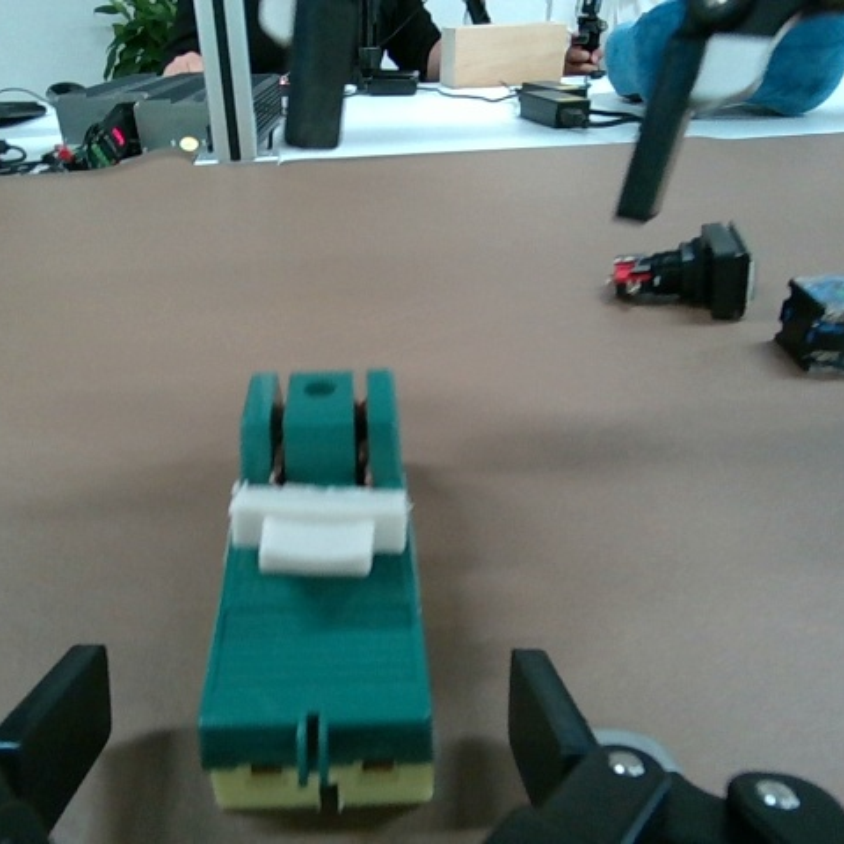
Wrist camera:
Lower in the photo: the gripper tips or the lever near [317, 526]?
The gripper tips.
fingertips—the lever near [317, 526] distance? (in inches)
1.9 in.
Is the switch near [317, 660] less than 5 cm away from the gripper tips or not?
Yes.
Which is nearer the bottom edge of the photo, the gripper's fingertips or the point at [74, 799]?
The point at [74, 799].
